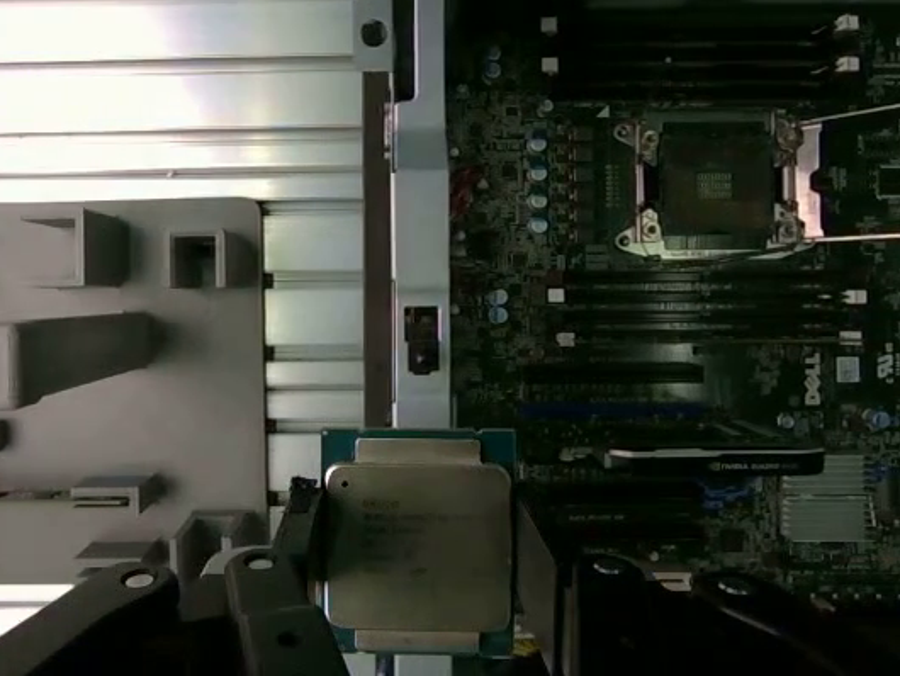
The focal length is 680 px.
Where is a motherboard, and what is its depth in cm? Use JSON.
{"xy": [690, 247], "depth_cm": 34.3}
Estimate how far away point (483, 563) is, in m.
0.15
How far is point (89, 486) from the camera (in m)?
0.35
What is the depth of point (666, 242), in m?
0.34
